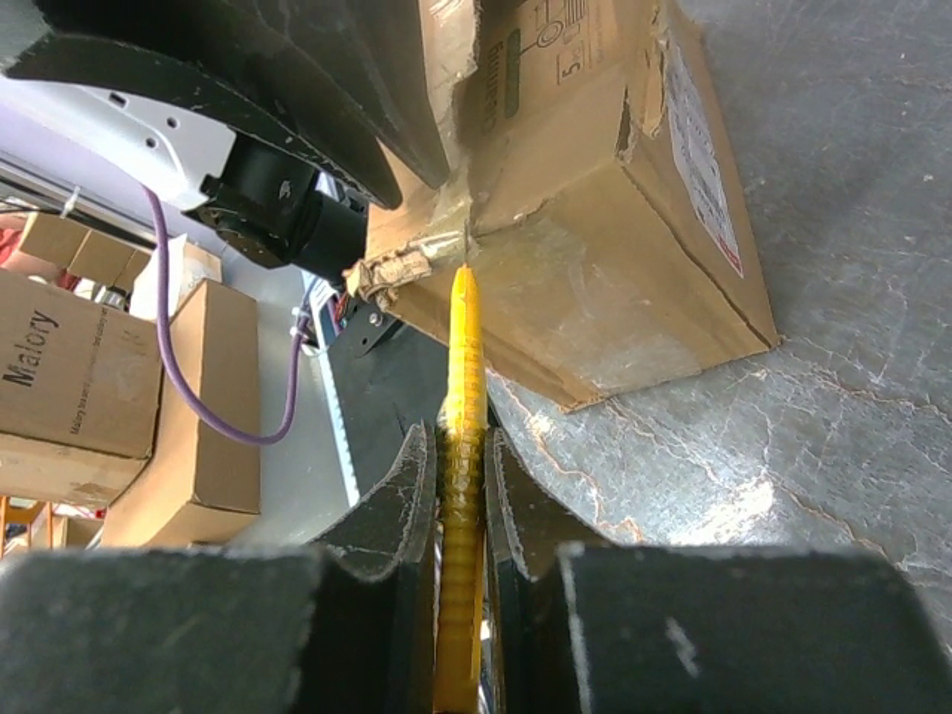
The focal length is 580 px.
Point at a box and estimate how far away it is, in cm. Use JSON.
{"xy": [81, 368], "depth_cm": 52.7}
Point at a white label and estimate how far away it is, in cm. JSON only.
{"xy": [695, 159], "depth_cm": 21.3}
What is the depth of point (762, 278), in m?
0.26
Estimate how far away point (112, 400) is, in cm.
53.3
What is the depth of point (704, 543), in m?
0.24
